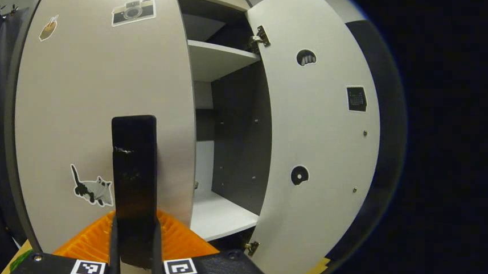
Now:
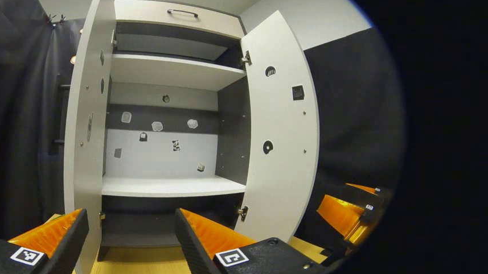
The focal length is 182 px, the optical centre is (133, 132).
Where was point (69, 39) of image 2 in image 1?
[18, 31]
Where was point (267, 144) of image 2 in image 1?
[299, 171]
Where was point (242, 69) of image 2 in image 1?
[254, 52]
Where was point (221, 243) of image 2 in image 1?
on the gripper
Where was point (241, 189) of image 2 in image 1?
[252, 222]
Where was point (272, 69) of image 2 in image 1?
[309, 55]
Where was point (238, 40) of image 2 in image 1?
[242, 12]
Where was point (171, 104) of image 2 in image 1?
hidden
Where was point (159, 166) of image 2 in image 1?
hidden
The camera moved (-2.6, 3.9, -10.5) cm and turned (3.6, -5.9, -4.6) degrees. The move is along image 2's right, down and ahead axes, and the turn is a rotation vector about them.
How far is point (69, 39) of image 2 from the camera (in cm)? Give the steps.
Same point in image 1: (18, 31)
Lens distortion: too large to triangulate
Depth ~ 43.0 cm
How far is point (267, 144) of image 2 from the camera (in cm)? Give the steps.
Same point in image 1: (299, 171)
Lens distortion: too large to triangulate
Depth ~ 19.4 cm
